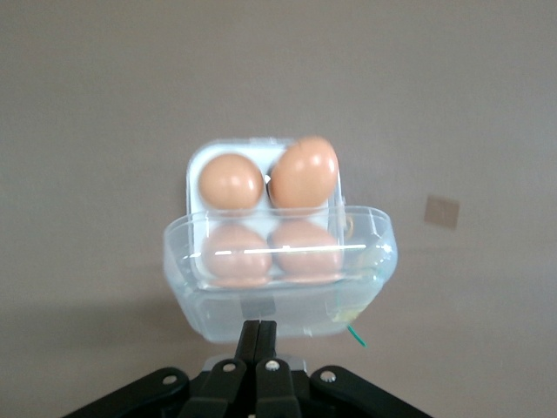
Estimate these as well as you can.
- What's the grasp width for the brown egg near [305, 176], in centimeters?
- 4.3 centimeters
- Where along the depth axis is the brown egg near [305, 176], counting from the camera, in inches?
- 8.4 inches
